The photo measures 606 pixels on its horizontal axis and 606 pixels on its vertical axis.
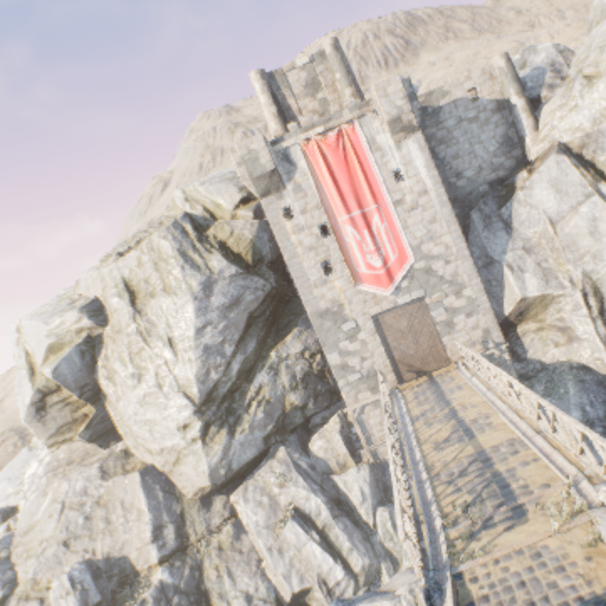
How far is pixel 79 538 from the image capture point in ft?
98.0

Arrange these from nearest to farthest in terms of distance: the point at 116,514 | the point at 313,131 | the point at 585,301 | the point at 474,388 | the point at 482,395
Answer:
1. the point at 482,395
2. the point at 474,388
3. the point at 585,301
4. the point at 313,131
5. the point at 116,514

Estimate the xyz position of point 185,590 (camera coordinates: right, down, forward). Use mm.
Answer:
(-5577, 14011, 26681)

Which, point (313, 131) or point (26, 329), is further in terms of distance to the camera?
point (26, 329)

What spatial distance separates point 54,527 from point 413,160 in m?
27.5

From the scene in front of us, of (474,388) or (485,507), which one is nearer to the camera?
(485,507)

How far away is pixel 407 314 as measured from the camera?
2798cm

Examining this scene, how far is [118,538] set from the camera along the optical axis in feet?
96.0

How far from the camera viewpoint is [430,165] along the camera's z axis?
89.4ft

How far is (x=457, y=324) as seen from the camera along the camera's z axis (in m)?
27.5

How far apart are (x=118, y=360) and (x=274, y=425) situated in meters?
9.65

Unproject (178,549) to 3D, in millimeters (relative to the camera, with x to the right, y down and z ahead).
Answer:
(-6180, 12623, 28059)

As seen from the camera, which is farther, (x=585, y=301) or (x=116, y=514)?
(x=116, y=514)

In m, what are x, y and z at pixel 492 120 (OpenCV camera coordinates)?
(10.85, -10.38, 29.67)

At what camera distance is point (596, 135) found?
26571 mm

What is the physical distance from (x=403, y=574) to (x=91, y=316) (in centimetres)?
2722

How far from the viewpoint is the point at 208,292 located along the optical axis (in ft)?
96.1

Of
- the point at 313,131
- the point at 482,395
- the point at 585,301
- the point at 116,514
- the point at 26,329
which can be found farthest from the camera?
the point at 26,329

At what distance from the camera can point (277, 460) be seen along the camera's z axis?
1135 inches

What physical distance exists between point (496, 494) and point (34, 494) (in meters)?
30.4

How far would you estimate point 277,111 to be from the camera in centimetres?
3287

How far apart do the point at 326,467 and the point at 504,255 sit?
14894mm

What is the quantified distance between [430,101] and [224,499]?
81.5 feet
